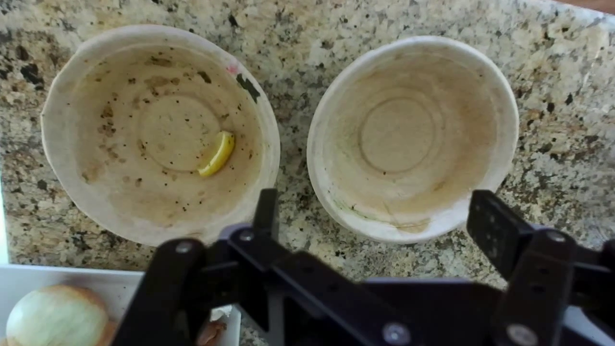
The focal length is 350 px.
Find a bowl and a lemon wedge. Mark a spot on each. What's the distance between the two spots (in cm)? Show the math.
Bowl: pixel (120, 182), depth ≈ 36.4 cm
Lemon wedge: pixel (219, 154), depth ≈ 36.1 cm
Gap in the image plane ≈ 10.7 cm
Depth gap = 36.4 - 36.1 = 0.3 cm
Distance = sqrt(gap in the image plane^2 + depth gap^2) = sqrt(10.7^2 + 0.3^2) = 10.7 cm
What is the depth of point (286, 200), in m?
0.412
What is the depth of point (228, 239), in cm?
11.4
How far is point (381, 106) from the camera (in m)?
0.380
